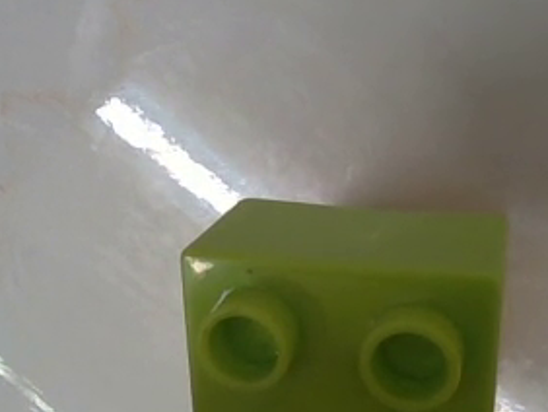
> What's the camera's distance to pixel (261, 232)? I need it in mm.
83 millimetres
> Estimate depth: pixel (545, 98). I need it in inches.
4.5 inches
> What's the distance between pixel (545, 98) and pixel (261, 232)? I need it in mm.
57 millimetres
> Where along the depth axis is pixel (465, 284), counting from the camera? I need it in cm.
7.0 centimetres
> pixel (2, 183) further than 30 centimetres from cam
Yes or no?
no
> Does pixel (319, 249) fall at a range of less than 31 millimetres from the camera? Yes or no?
no
